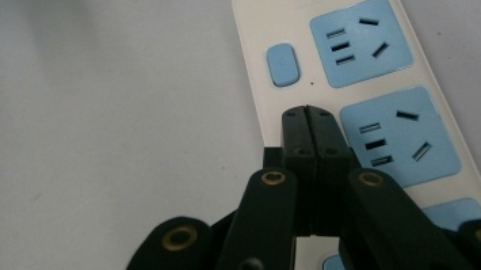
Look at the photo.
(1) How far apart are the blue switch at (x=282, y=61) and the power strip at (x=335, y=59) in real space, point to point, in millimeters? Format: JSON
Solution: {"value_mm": 22}
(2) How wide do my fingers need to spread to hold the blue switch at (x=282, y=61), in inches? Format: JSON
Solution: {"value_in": 0.4}
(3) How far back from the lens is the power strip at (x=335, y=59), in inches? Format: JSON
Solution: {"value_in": 4.7}
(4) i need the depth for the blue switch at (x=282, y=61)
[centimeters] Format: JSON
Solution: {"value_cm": 12.4}
